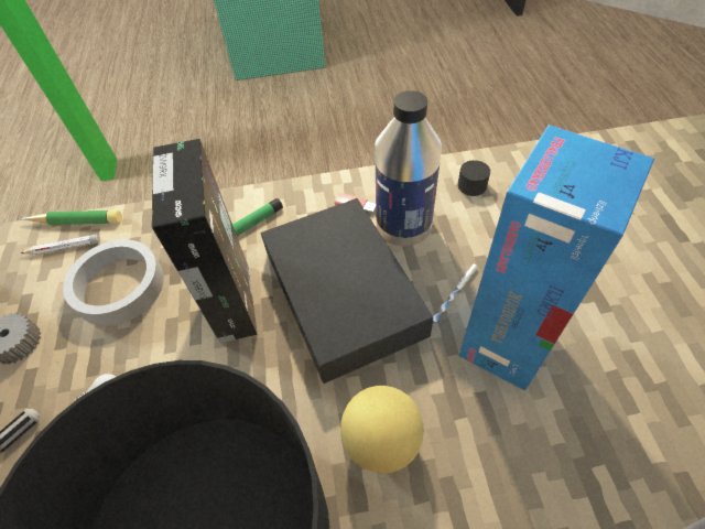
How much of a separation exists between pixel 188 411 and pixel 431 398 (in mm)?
211

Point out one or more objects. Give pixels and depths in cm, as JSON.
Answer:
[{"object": "box", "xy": [550, 249], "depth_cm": 29.4}, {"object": "ball", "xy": [381, 429], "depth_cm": 35.7}]

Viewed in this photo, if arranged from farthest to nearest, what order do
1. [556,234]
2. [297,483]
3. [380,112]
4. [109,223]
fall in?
[380,112] → [109,223] → [297,483] → [556,234]

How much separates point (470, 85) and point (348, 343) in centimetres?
195.1

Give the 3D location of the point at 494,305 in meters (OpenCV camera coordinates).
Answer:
(0.108, 0.032, 0.368)

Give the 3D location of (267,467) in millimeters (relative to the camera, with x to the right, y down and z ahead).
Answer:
(-71, 170, 403)

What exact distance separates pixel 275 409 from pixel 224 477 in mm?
107

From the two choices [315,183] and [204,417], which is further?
[315,183]

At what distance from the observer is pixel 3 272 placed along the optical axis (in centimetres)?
54.6

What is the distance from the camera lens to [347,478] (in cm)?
39.9

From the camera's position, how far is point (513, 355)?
0.403 metres

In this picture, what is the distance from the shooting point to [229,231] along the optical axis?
1.458ft

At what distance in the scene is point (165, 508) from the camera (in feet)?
1.275

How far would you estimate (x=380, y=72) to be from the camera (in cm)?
219.8

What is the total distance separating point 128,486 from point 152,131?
6.238 feet

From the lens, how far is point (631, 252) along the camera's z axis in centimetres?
51.9

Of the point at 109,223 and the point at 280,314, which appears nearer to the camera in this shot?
the point at 280,314

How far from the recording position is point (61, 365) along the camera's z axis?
0.473 metres
